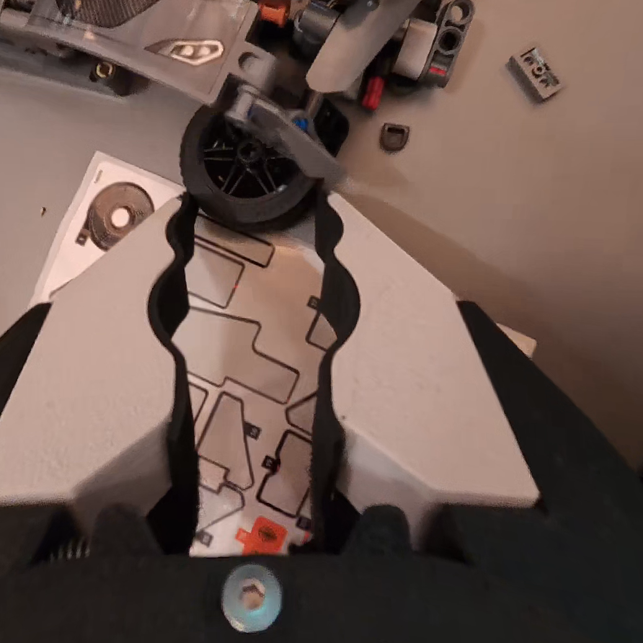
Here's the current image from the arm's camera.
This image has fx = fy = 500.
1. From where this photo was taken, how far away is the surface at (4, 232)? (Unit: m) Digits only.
0.154
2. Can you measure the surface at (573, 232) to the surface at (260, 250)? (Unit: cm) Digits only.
9.3
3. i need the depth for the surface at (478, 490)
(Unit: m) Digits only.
0.070
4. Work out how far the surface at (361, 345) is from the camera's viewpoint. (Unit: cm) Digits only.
8.7
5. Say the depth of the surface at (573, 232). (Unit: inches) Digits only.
6.1
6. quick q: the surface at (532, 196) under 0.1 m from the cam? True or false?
False
